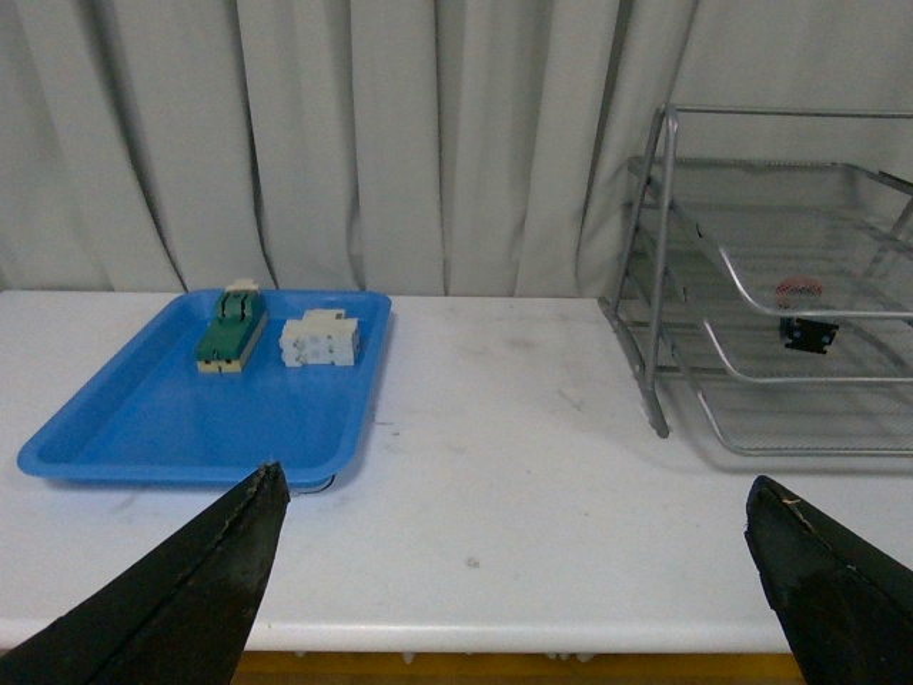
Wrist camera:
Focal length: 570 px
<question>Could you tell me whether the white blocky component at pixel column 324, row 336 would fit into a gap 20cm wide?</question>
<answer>Yep</answer>
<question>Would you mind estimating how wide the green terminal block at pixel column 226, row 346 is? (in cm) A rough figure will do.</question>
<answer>5</answer>
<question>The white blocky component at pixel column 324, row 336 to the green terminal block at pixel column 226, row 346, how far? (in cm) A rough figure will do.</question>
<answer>10</answer>
